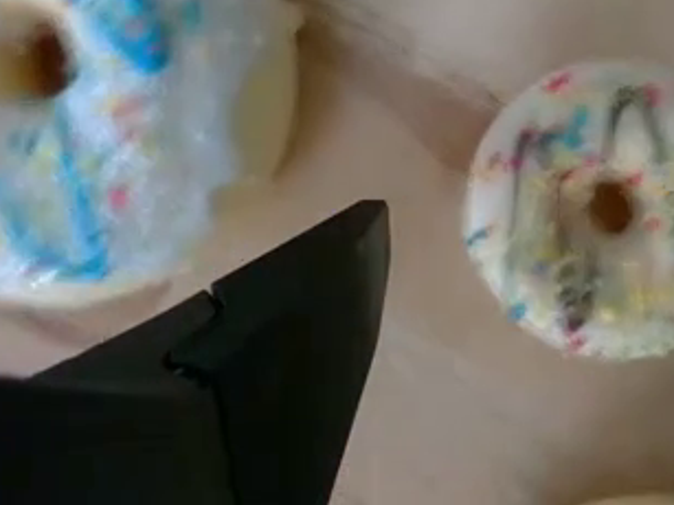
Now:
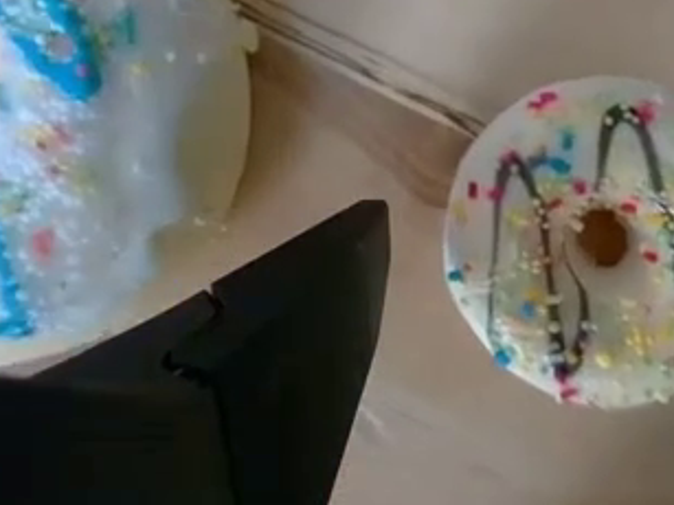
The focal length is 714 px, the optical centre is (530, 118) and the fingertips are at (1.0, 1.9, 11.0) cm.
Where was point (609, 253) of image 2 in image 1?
[615, 221]
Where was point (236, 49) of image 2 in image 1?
[284, 30]
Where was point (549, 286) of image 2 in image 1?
[562, 247]
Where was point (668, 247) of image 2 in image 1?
[668, 216]
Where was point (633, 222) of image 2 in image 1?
[637, 194]
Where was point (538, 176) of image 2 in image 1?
[553, 150]
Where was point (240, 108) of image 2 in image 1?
[287, 82]
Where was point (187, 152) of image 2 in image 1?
[242, 122]
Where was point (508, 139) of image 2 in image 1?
[526, 116]
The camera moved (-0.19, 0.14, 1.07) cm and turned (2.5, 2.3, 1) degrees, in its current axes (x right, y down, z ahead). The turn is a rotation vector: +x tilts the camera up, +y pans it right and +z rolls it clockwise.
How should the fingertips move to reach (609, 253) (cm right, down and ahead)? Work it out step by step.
Same point in image 1: (615, 221)
Lens distortion: small
Corrected for the turn = (615, 221) rotated by (-2.5, -2.3, -1) degrees = (589, 251)
Parallax in x = 589 - 609 = -20 px
Pixels from centre = 589 - 530 = 59 px
Depth = (focal length × move right - pixels from centre × move ahead) / parallax = (714 × (-0.19) - 59 × 1.07) / (-20) = (-135.66 - 63.13) / (-20) = -198.79 / (-20) = 9.9 cm
Right of the camera = (x - centre x) × depth / focal length = (609 - 530) × 9.9 / 714 = 1.1 cm
Down from the camera = (y - centre y) × depth / focal length = (253 - 118) × 9.9 / 714 = 1.9 cm
Offset = (right, down, depth) - fingertips = (1.1, 1.9, 9.9) - (1.0, 1.9, 11.0) = (0.1, 0.0, -1.1) cm
Would the fingertips close on that exact spot? yes
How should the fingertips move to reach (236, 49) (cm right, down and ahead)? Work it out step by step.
Same point in image 1: (284, 30)
Lens distortion: small
Corrected for the turn = (284, 30) rotated by (-2.5, -2.3, -1) degrees = (251, 65)
Parallax in y = 65 - 49 = 16 px
Pixels from centre = 65 - 118 = -53 px
Depth = (focal length × move down - pixels from centre × move ahead) / parallax = (714 × 0.14 - (-53) × 1.07) / 16 = (99.96 - (-56.71)) / 16 = 156.67 / 16 = 9.8 cm
Right of the camera = (x - centre x) × depth / focal length = (236 - 530) × 9.8 / 714 = -4.0 cm
Down from the camera = (y - centre y) × depth / focal length = (49 - 118) × 9.8 / 714 = -0.9 cm
Offset = (right, down, depth) - fingertips = (-4.0, -0.9, 9.8) - (1.0, 1.9, 11.0) = (-5.0, -2.8, -1.2) cm
Would the fingertips close on that exact spot? no
